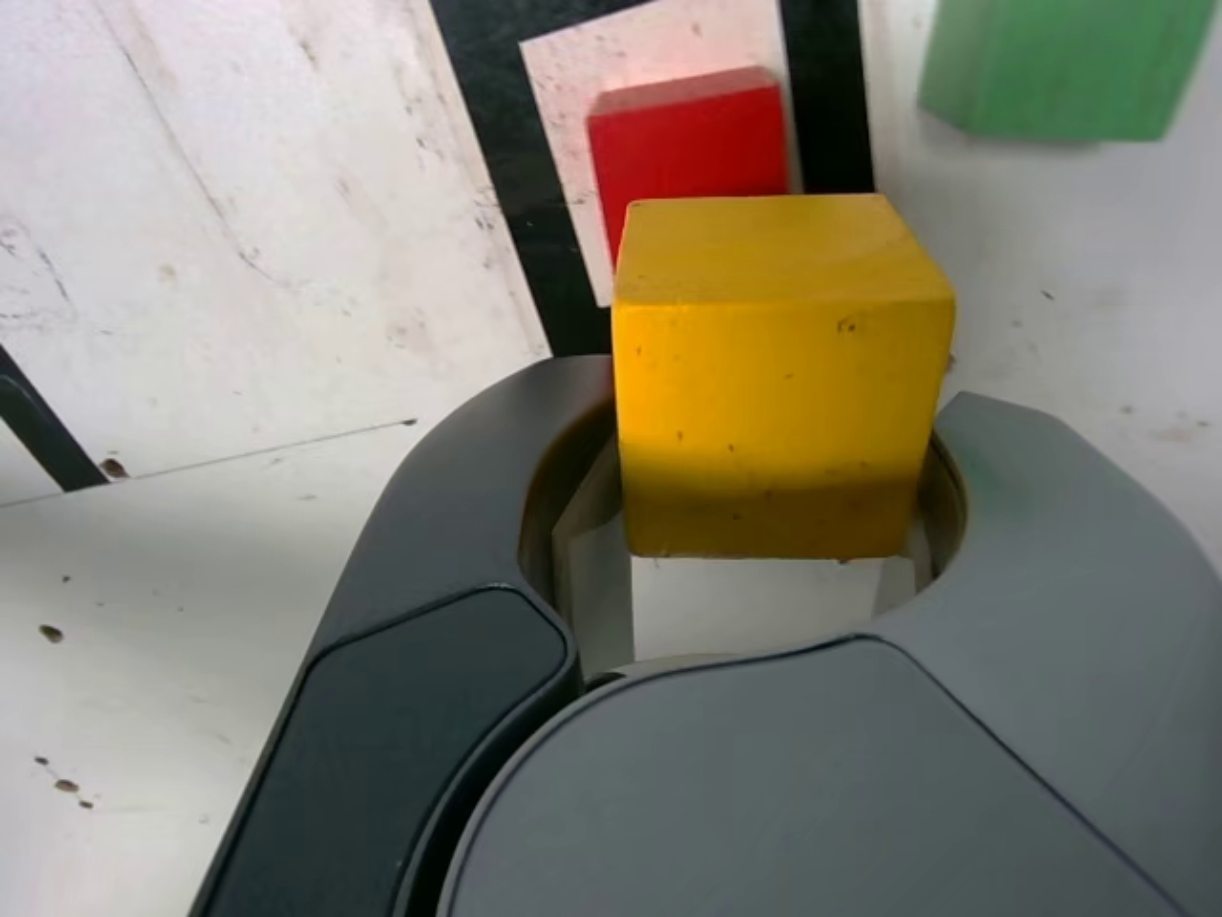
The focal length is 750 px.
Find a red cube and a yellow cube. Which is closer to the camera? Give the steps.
Red cube: pixel (688, 140), depth ≈ 15.5 cm
Yellow cube: pixel (781, 373), depth ≈ 8.7 cm
Comparison: 8.7 < 15.5
Closer to the camera: yellow cube
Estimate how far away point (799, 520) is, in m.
0.098
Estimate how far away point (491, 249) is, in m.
0.210
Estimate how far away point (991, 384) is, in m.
0.220
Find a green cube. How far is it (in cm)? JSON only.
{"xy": [1060, 65], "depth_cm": 14.3}
